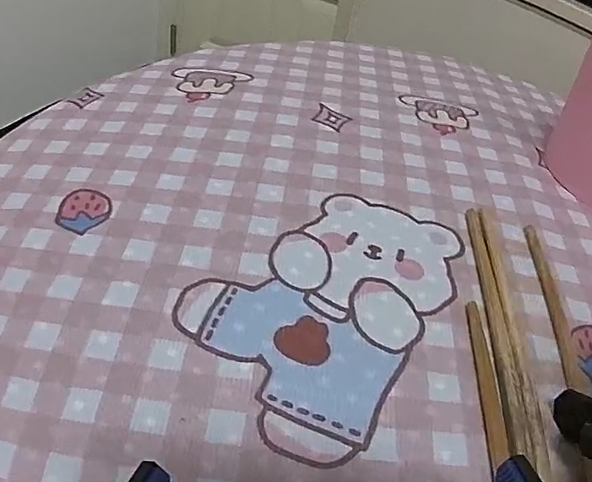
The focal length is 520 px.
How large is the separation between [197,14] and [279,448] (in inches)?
62.43

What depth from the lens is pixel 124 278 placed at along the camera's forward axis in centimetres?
19.5

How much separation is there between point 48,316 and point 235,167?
118mm

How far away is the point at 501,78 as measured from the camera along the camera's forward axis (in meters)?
0.41

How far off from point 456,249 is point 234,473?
14.1cm

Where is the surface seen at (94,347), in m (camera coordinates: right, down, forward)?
(-0.071, 0.035, 0.170)

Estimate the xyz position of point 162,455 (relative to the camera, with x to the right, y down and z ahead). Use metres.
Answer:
(-0.041, 0.062, 0.143)

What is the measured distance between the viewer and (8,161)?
0.814ft

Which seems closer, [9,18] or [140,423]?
[140,423]

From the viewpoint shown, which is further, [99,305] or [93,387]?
[99,305]

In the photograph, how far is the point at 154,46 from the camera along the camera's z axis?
168.2cm

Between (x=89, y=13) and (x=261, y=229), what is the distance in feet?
5.02

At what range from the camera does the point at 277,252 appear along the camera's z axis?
21.4cm

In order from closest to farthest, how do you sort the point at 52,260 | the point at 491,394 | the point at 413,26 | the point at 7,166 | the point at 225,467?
the point at 225,467 → the point at 491,394 → the point at 52,260 → the point at 7,166 → the point at 413,26

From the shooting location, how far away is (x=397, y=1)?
1.901 feet

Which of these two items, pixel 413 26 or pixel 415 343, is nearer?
pixel 415 343

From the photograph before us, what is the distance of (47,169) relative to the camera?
0.24 m

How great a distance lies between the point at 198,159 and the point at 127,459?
0.16m

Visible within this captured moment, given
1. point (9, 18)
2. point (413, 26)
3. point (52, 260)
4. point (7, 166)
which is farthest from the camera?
point (9, 18)

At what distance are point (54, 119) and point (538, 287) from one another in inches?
10.86

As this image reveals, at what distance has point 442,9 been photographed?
1.800 ft

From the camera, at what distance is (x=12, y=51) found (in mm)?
1288

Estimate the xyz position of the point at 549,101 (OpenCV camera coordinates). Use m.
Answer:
(0.204, -0.122, 0.387)
